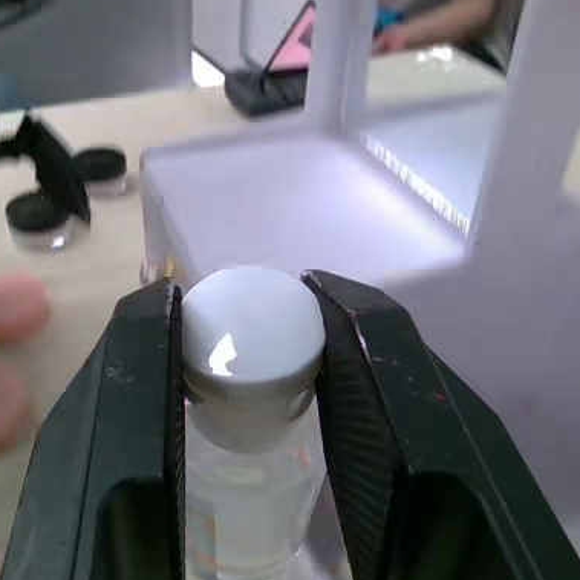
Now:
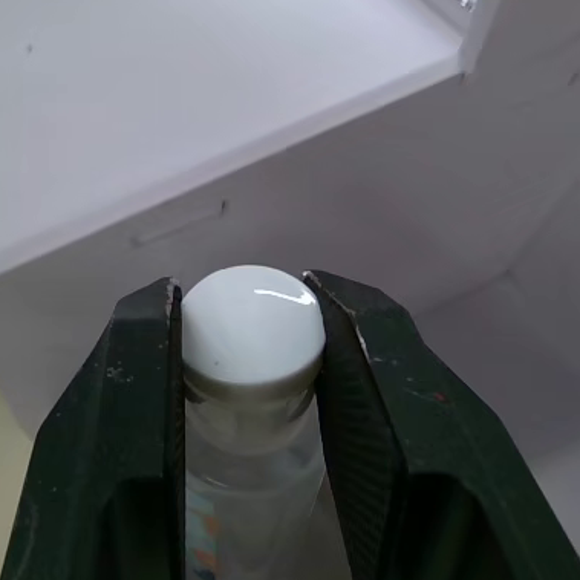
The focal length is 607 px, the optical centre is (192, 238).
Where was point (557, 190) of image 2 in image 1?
[553, 341]
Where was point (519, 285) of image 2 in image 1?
[539, 411]
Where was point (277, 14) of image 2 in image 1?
[376, 225]
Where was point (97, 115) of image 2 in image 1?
[287, 265]
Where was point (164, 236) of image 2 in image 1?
hidden
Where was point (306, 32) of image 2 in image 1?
[391, 235]
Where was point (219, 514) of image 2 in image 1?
on the gripper
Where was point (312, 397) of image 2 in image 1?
on the gripper
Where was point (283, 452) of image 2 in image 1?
on the gripper
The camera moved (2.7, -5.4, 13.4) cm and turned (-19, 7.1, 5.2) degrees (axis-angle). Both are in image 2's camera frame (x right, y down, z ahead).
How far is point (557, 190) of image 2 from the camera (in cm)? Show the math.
Same point in image 1: (553, 341)
Lens distortion: small
Without the rotation = (553, 341) rotated by (19, -7.1, -5.2) degrees = (458, 109)
Shift in x = 458 - 557 = -99 px
Pixels from centre = 458 - 192 = 266 px
Depth = (focal length * move right - pixels from centre * move ahead) / shift = (607 * 2.7 - 266 * 13.4) / (-99) = (1638.9 - 3564.4) / (-99) = -1925.5 / (-99) = 19.4 cm
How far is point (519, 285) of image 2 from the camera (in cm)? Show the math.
Same point in image 1: (539, 411)
Lens distortion: small
Without the rotation = (539, 411) rotated by (19, -7.1, -5.2) degrees = (441, 175)
Shift in y = 175 - 285 = -110 px
Pixels from centre = 175 - 238 = -63 px
Depth = (focal length * move down - pixels from centre * move ahead) / shift = (607 * (-5.4) - (-63) * 13.4) / (-110) = (-3277.8 - (-844.2)) / (-110) = -2433.6 / (-110) = 22.1 cm
